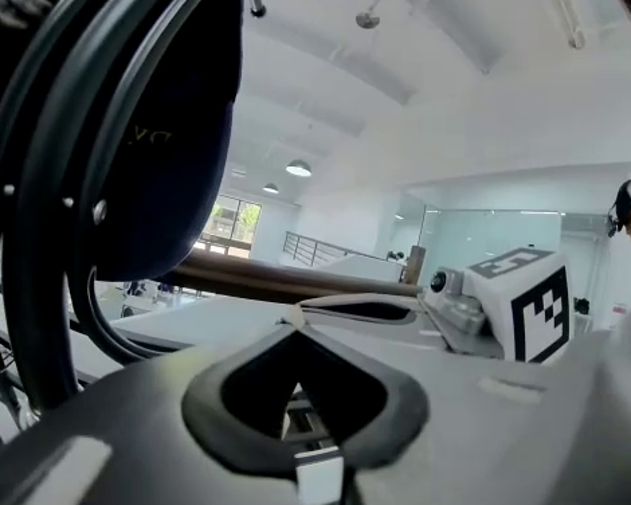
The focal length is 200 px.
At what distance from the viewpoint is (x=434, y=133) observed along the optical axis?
240.4 cm

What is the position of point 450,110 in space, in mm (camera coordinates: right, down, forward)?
(1899, -1838, 2146)

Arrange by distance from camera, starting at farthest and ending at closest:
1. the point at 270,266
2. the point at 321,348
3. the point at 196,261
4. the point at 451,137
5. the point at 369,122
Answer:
the point at 369,122, the point at 451,137, the point at 270,266, the point at 196,261, the point at 321,348

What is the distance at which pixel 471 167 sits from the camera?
6.559 ft

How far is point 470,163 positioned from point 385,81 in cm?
179.1

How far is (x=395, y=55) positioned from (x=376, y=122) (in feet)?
4.974

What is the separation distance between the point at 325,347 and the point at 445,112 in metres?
3.414

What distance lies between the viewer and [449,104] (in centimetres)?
215.0

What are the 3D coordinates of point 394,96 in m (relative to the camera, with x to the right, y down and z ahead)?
(1.374, -2.521, 2.716)

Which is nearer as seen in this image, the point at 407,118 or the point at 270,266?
the point at 270,266

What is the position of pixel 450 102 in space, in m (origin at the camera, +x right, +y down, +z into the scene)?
(1.935, -1.974, 2.133)

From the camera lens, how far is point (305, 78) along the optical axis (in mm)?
2663

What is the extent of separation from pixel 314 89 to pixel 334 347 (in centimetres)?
401.2

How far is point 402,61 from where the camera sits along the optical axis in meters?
1.996

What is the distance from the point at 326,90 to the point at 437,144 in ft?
6.675

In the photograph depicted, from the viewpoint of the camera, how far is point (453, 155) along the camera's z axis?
7.208 feet

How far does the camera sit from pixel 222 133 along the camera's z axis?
0.097 meters

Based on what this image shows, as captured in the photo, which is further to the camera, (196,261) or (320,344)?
(196,261)

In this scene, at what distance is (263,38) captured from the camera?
190.4cm

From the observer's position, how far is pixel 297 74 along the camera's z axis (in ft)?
8.489

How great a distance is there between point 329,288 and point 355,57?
3.284m

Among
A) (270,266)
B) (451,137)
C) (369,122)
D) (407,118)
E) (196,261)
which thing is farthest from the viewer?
(369,122)
